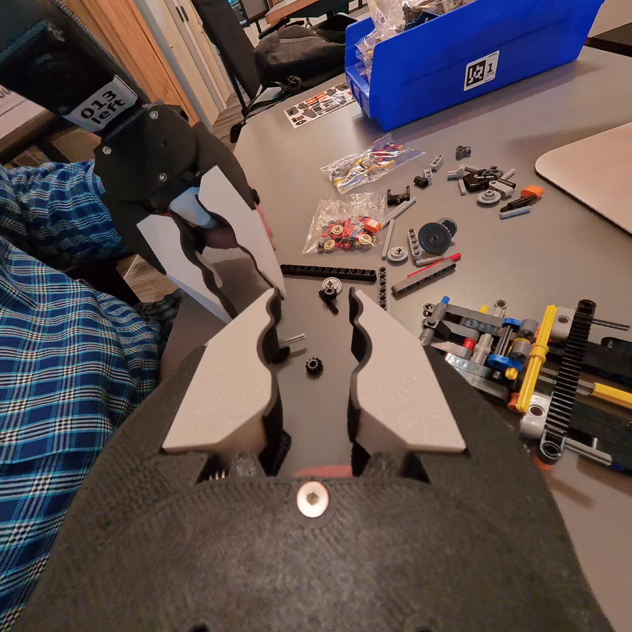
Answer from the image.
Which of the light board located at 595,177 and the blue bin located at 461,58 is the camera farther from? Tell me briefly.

The blue bin is the farther one.

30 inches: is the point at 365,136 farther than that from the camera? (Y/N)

N.

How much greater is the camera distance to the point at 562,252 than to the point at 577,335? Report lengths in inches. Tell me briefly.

Roughly 2.0 inches farther from the camera.

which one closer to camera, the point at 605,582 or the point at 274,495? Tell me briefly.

The closer one is the point at 274,495.

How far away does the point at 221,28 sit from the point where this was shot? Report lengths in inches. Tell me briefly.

I'd estimate 34.0 inches.

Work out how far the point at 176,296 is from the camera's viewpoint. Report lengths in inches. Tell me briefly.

I'd estimate 16.3 inches.

